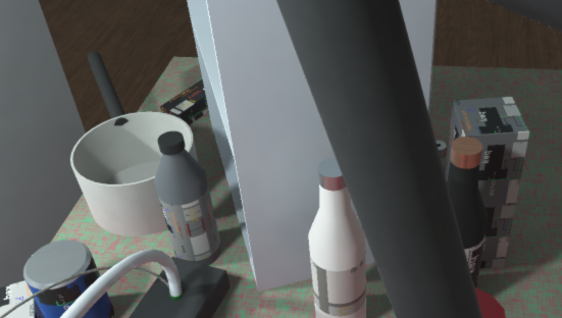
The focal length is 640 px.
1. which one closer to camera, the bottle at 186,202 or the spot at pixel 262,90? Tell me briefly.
The spot at pixel 262,90, I think.
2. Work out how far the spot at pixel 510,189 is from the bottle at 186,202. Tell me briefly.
About 37.7 centimeters.
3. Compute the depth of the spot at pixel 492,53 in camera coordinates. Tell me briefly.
Maybe 265.8 centimeters.
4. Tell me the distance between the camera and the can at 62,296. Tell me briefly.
Somewhere near 71.0 centimeters.
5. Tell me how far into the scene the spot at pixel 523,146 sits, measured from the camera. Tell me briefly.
67.8 centimeters or so.
